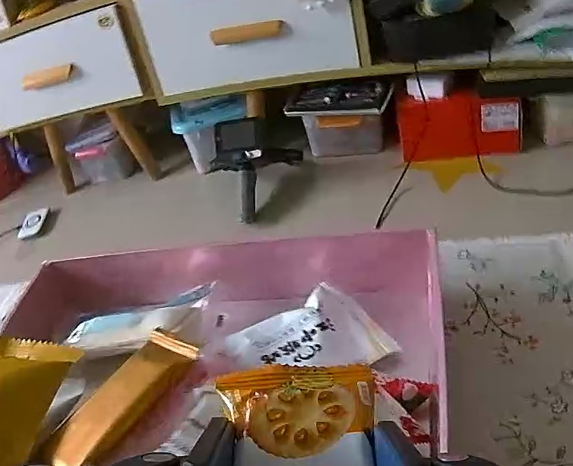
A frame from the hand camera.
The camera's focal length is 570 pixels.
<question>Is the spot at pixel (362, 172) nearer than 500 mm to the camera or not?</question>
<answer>No.</answer>
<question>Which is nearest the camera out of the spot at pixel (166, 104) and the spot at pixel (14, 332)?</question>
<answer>the spot at pixel (14, 332)</answer>
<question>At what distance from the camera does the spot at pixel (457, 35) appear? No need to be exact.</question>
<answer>The camera is 849 mm from the spot at pixel (457, 35).</answer>
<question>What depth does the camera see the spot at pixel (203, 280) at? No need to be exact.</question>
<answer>Around 335 mm.</answer>
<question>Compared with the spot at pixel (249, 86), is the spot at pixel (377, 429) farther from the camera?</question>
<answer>No.</answer>
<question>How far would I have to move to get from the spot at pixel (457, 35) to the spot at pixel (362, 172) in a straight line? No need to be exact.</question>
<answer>309 mm</answer>
